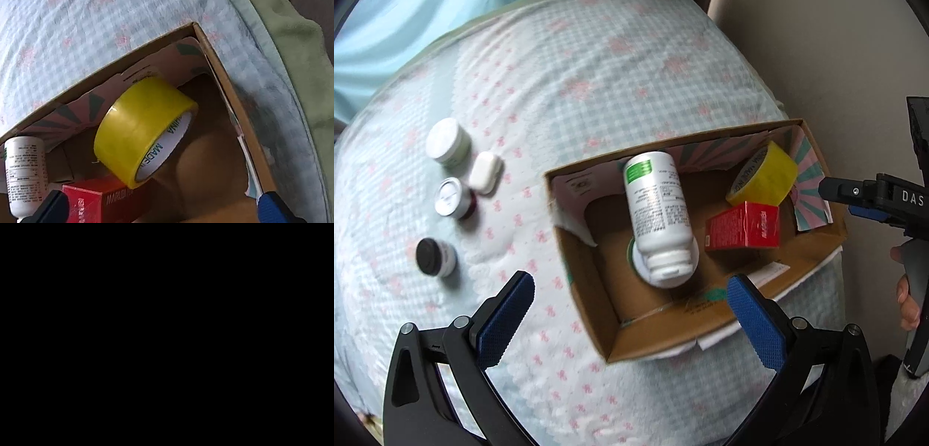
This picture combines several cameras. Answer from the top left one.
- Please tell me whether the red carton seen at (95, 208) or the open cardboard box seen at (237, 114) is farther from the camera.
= red carton
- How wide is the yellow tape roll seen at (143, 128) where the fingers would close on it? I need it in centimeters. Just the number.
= 8.4
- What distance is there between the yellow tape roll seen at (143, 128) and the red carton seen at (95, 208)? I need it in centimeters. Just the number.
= 7.2
